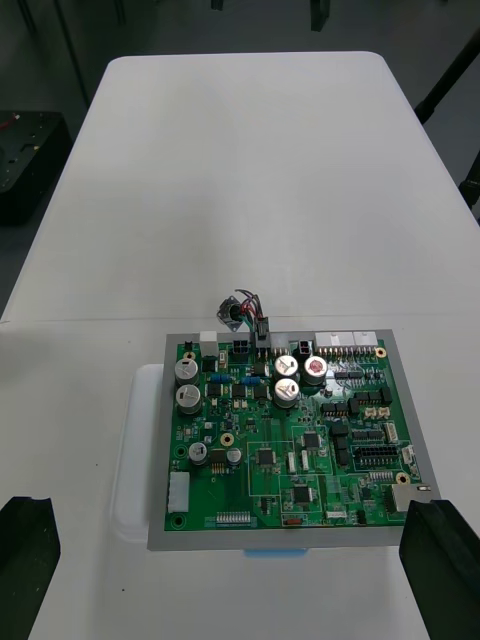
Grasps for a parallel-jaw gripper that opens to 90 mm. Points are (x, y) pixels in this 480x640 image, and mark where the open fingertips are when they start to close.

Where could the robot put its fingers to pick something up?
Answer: [[185, 349], [233, 348]]

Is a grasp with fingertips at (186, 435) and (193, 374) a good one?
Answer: No

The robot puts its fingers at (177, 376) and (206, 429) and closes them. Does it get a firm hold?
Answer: No

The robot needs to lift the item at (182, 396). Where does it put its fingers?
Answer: [[168, 404], [212, 401]]

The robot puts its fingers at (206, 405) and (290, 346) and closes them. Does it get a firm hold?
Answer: No

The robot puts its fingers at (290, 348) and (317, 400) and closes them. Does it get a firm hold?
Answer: No

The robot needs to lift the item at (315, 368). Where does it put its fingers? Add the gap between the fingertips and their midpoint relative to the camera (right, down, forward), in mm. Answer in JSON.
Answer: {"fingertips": [[258, 372], [334, 395]], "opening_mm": 59, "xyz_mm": [47, 48, 300]}

